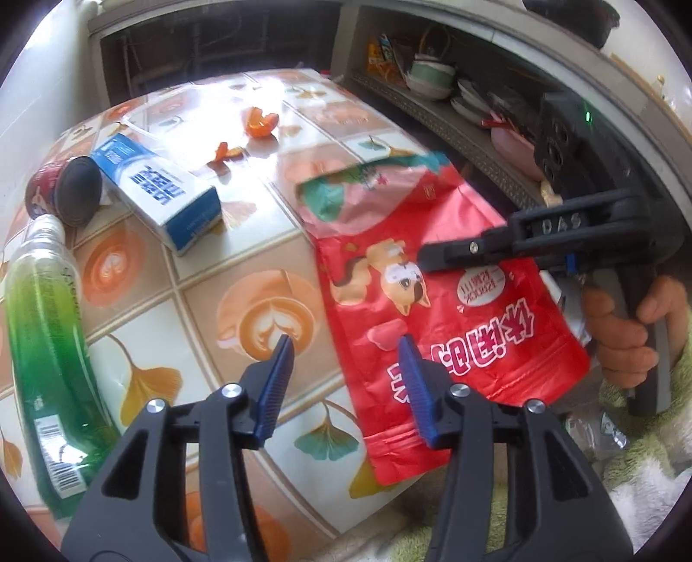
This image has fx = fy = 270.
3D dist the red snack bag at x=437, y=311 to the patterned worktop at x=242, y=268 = 12.6 centimeters.
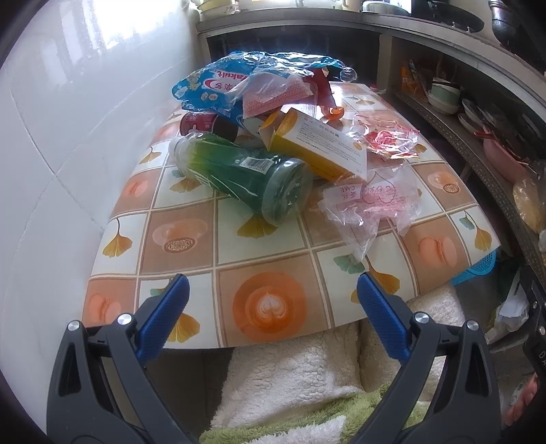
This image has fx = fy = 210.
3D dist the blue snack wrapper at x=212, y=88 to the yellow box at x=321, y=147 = 16.4 centimeters.
